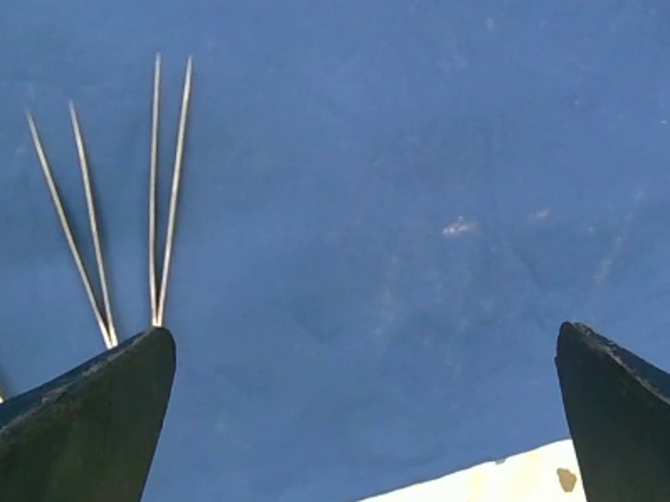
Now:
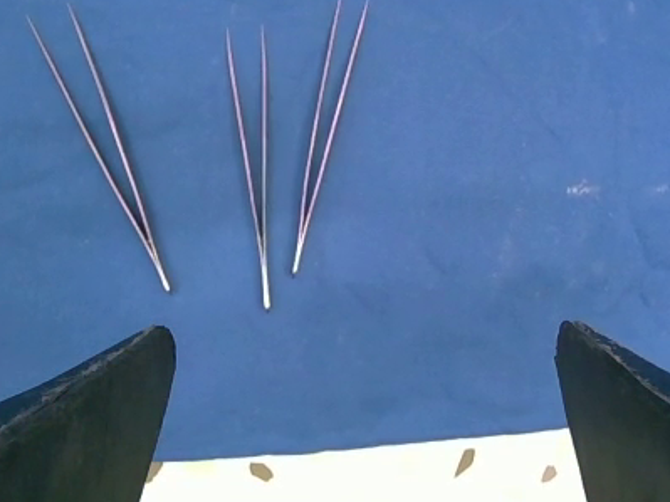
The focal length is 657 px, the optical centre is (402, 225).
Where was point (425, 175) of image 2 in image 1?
[287, 239]
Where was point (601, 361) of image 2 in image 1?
on the gripper
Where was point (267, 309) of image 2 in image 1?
hidden
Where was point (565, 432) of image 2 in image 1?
[483, 466]
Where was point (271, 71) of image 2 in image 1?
[90, 152]
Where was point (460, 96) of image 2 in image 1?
[314, 147]
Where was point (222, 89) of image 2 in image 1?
[35, 182]
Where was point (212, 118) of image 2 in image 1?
[28, 215]
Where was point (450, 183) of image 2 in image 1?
[316, 243]
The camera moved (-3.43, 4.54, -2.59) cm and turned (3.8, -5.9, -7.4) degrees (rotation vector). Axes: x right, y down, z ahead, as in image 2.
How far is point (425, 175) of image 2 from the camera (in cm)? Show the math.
In image 1: (287, 239)
Lens distortion: small
With the camera's turn undone = (287, 239) rotated by (-3.8, 5.9, 7.4) degrees = (352, 272)
Disparity in y = 272 - 175 = 97 px
Pixels from centre = 272 - 225 = 47 px
Depth = (focal length · move down - pixels from centre · move ahead) / disparity = (657 · 4.54 - 47 · (-2.59)) / 97 = (2982.78 - (-121.73)) / 97 = 3104.51 / 97 = 32.0 cm
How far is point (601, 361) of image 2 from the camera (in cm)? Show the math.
In image 1: it moves with the camera, so can't triangulate
Estimated depth ≈ 11.8 cm
